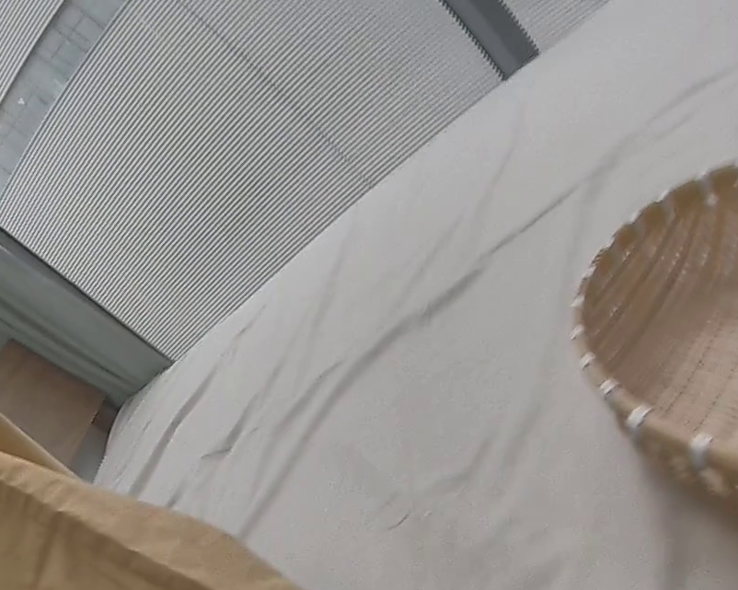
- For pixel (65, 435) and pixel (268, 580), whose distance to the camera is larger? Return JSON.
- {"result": "pixel (65, 435)"}
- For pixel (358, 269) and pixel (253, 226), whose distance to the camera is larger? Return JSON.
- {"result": "pixel (253, 226)"}
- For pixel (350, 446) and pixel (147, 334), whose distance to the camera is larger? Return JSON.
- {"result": "pixel (147, 334)"}
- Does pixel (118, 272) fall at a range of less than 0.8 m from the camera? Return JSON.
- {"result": false}
